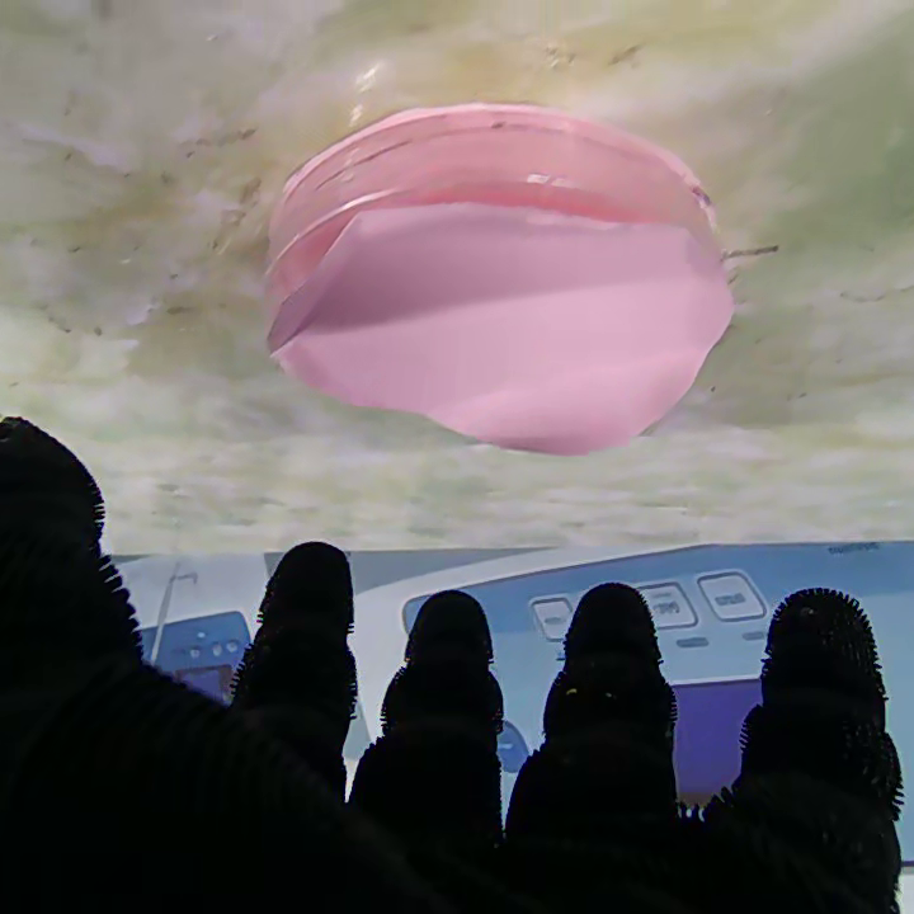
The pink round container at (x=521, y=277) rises 1.0 inches from the table.
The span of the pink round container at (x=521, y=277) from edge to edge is 3.4 inches.
